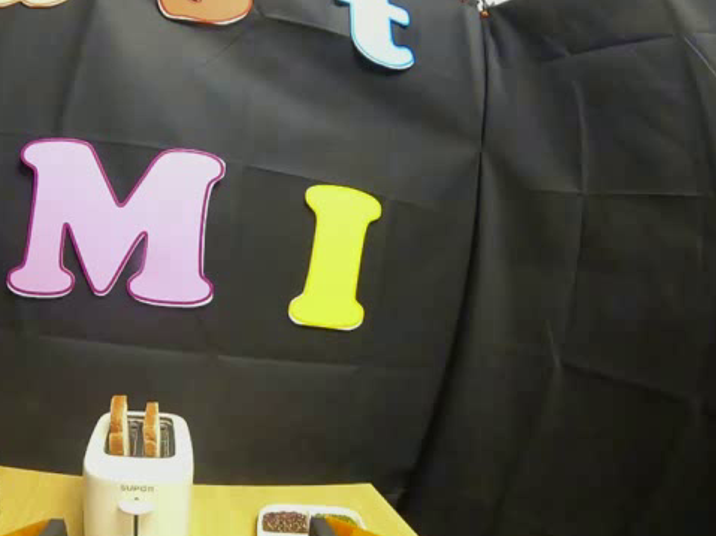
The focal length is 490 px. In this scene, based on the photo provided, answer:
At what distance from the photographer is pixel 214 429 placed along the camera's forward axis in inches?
29.98

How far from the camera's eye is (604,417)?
809 mm

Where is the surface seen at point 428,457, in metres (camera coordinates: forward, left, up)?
(1.006, -0.180, -0.462)

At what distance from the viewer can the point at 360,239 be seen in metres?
0.90

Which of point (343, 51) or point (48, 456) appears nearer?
point (48, 456)

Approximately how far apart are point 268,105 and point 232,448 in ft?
2.31

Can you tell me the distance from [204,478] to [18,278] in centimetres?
51.0

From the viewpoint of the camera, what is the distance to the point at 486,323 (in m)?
0.99

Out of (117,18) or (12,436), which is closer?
(12,436)

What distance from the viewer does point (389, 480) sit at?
3.062 ft

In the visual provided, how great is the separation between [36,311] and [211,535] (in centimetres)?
47.8

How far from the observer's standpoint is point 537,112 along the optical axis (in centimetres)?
102.2

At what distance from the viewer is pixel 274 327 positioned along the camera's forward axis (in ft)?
2.69

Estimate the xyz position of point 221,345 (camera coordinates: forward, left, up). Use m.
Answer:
(0.774, 0.222, -0.147)

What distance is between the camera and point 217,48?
801 millimetres

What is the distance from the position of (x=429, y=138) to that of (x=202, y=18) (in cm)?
51.9

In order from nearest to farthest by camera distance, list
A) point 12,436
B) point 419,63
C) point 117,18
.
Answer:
point 12,436
point 117,18
point 419,63

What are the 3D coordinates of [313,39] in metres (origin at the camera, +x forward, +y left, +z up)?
(0.893, 0.050, 0.527)

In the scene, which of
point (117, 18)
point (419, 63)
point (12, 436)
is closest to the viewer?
point (12, 436)

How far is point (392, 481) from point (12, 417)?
0.76 meters

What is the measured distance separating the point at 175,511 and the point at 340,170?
69.9 cm

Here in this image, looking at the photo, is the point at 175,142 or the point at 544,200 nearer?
the point at 175,142

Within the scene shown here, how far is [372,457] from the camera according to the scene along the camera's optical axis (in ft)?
2.99
